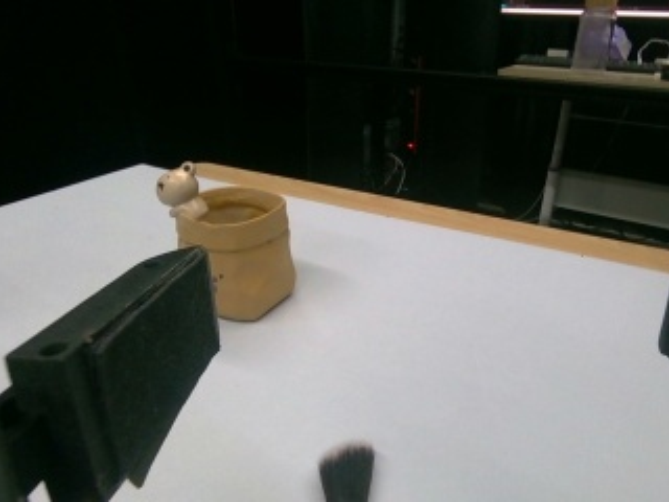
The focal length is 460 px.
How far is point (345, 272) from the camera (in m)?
0.39
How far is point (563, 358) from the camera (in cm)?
29.2
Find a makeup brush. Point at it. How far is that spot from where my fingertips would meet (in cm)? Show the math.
Where the fingertips would meet: at (436, 277), depth ≈ 11.2 cm
Makeup brush: at (348, 461), depth ≈ 21.8 cm
Forward = object depth - fingertip depth = 21.8 - 11.2 = 10.6 cm
Right of the fingertips ≈ -3.4 cm
Down from the fingertips ≈ 9.5 cm
Straight-line distance = √(forward² + right² + down²) = √(10.6² + (-3.4)² + 9.5²) = 14.6 cm
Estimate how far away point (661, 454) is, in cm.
22.8
